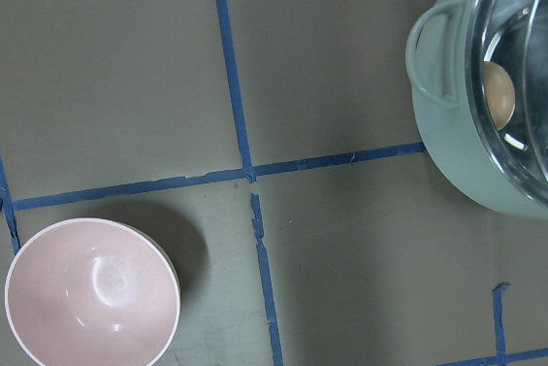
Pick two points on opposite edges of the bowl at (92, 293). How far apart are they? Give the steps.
True size: about 14.6 cm
Edges: (5, 301), (179, 301)
Size in the image = 179 - 5 = 174 px
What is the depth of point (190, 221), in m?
0.448
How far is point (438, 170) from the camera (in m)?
0.450
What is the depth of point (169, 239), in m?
0.451
